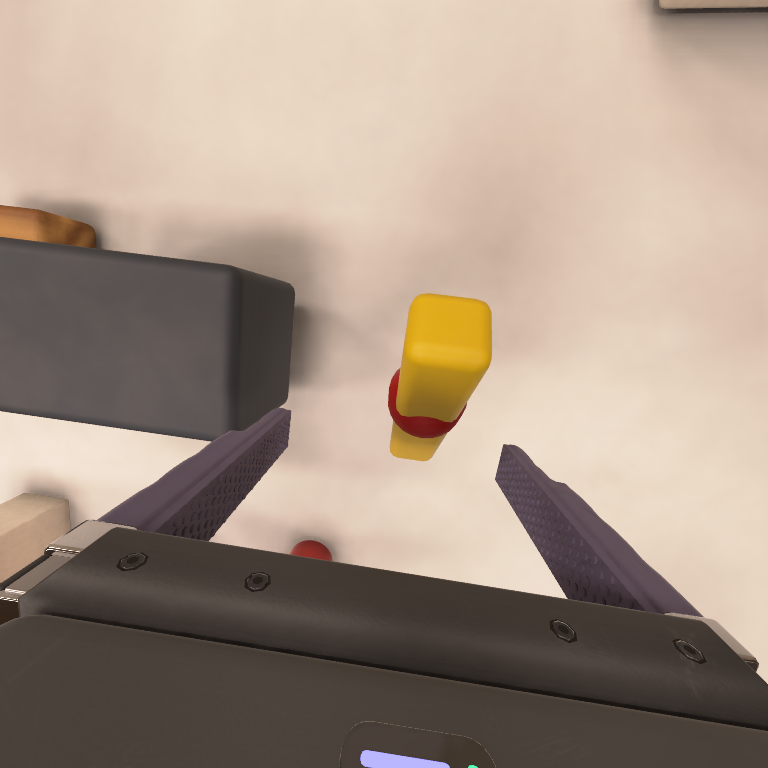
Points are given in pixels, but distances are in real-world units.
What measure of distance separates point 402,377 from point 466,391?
2.3 centimetres

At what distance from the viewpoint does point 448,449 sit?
37.4cm

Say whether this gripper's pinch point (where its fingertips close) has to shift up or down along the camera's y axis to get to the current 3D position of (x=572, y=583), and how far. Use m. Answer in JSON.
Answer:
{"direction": "down", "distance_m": 0.032}

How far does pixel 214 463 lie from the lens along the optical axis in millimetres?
124

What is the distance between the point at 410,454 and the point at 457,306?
0.114m

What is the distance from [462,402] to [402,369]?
0.091ft

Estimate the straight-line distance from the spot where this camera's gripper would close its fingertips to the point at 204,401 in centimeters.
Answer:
12.8

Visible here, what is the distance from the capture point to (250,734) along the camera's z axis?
4.1cm

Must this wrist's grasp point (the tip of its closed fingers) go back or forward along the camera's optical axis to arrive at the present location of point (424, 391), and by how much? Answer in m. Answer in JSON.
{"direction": "back", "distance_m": 0.085}

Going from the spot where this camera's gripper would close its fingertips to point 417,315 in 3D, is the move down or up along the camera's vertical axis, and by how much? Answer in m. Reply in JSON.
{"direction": "up", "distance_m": 0.059}

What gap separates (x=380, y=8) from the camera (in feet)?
0.979

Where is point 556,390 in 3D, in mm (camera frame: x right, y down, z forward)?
(182, 7, 354)

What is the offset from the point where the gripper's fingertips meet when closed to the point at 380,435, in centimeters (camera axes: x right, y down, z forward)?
(-1.0, 2.0, 17.1)

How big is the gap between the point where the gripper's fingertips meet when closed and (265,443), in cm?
7.6

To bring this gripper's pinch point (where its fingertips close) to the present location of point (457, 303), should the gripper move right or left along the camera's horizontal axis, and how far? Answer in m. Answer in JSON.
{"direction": "right", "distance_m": 0.017}

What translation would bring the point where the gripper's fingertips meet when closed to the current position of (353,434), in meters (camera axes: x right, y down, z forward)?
(-0.041, 0.020, 0.173)

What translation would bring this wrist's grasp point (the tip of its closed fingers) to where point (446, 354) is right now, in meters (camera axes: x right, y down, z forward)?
(0.013, -0.046, -0.104)

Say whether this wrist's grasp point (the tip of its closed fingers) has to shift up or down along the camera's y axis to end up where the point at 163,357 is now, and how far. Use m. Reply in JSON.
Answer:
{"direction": "up", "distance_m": 0.054}

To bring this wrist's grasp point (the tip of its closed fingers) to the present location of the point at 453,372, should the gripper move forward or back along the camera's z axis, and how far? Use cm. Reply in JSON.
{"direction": "back", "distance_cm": 10.0}

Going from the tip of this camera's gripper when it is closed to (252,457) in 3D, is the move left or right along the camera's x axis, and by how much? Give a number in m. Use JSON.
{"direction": "left", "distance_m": 0.065}
